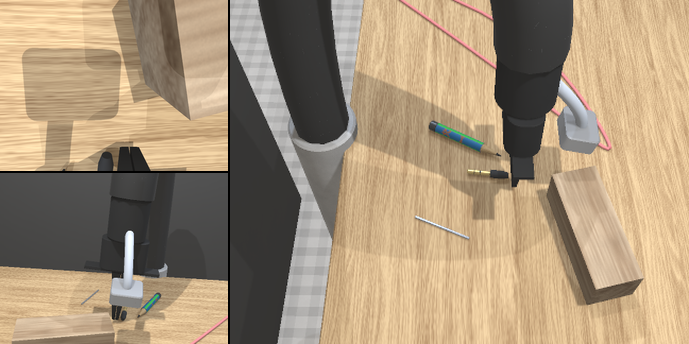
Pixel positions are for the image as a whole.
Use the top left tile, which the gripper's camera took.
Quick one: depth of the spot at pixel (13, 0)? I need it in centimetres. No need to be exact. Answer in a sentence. The camera is separated from the spot at pixel (13, 0) by 8 cm.
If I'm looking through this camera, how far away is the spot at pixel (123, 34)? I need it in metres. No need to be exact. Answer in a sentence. The spot at pixel (123, 34) sits 0.09 m from the camera.
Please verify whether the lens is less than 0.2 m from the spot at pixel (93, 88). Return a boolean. true
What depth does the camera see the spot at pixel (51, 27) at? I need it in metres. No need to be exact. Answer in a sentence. The spot at pixel (51, 27) sits 0.08 m from the camera.
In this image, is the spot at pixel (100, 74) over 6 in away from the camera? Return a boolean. false
